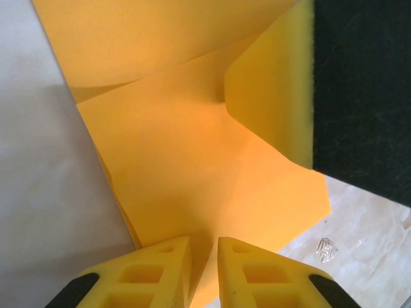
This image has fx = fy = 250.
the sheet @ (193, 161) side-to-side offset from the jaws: Left: 0.4 centimeters
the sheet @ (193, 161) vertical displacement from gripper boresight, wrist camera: Up: 3.0 centimeters
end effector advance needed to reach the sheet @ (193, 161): 1.2 centimeters
